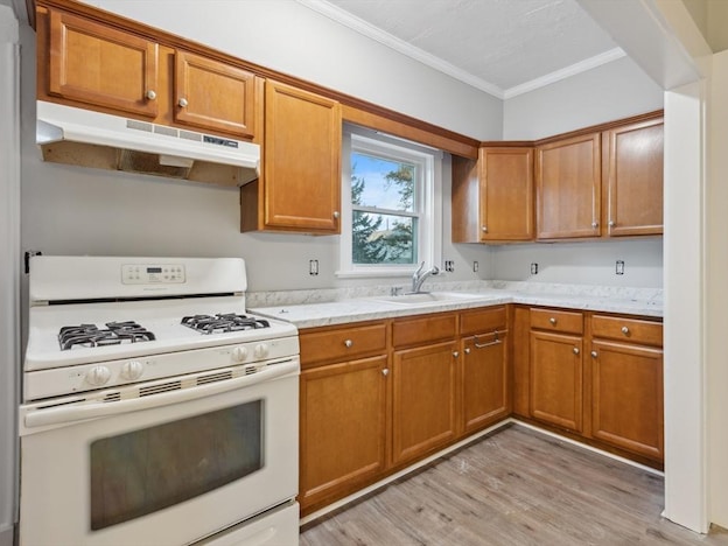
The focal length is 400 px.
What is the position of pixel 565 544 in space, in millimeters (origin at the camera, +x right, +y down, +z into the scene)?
(863, 1162, 1718)

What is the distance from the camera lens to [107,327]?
155cm

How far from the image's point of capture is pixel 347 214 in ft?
8.94

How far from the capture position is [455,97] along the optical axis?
3.29 metres

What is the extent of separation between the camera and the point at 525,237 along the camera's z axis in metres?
3.25

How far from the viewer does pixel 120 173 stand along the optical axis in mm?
1862

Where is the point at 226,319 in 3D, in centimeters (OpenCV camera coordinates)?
(-59, 20, 174)

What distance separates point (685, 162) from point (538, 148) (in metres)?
1.44

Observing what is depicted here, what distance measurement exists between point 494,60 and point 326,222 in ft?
6.64

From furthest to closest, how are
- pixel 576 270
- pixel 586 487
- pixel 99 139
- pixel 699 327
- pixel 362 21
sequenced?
pixel 576 270
pixel 362 21
pixel 586 487
pixel 699 327
pixel 99 139

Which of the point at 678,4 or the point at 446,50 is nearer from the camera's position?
the point at 678,4

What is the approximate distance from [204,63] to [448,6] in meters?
1.53

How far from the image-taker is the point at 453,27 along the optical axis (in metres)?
2.66

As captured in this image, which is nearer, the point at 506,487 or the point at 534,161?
the point at 506,487

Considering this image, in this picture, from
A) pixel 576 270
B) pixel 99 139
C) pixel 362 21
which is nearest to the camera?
pixel 99 139

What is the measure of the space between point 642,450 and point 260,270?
243cm

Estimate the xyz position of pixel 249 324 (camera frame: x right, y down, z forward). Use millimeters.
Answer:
(-465, 210, 1634)

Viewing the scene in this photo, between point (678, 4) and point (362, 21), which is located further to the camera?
point (362, 21)

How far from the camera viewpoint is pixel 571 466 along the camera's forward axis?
7.76 feet

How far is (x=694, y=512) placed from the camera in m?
1.81

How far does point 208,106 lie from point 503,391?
2.57 m

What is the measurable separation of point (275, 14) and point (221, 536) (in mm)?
2522

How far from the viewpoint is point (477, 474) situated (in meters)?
2.28
